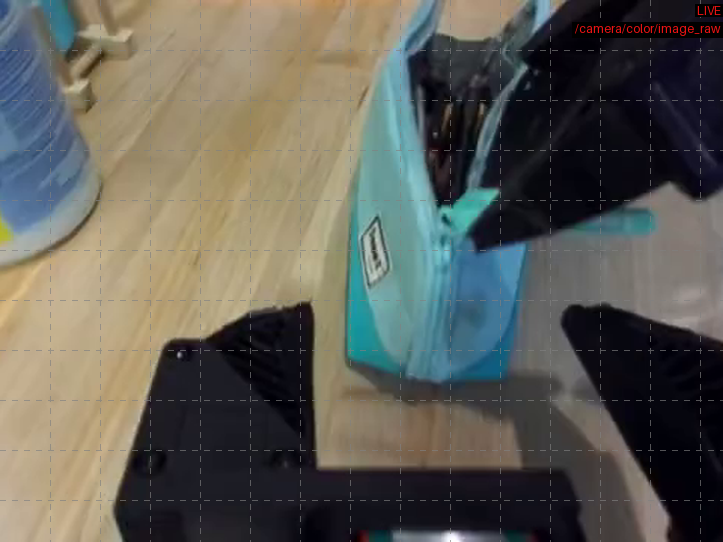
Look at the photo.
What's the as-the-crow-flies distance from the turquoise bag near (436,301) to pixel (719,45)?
Looks like 122mm.

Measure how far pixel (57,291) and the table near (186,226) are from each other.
It comes to 79mm.

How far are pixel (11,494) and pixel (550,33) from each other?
approx 280mm

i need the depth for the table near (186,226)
Its depth is about 321mm.

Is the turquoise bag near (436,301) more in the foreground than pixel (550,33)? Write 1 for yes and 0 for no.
0

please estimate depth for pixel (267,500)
Its depth is about 108mm.

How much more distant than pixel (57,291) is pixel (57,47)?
Pixel (57,47) is 65mm farther back.

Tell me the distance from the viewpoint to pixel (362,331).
The depth is 257mm.

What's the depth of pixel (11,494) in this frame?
The camera is 228mm from pixel (11,494).

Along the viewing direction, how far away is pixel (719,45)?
The camera is 117mm from pixel (719,45).

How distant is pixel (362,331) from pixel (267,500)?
Just about 151mm.

